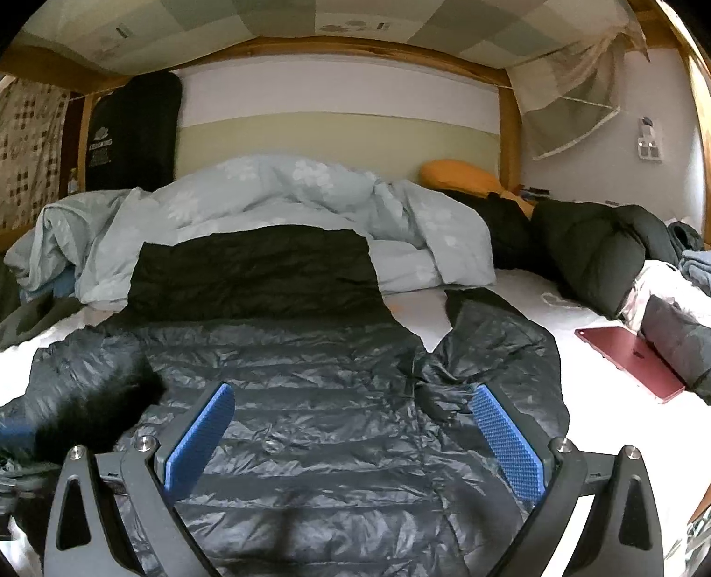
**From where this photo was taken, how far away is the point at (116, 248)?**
55.3 cm

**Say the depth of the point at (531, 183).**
103.3 cm

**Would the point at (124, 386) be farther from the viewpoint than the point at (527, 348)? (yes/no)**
no

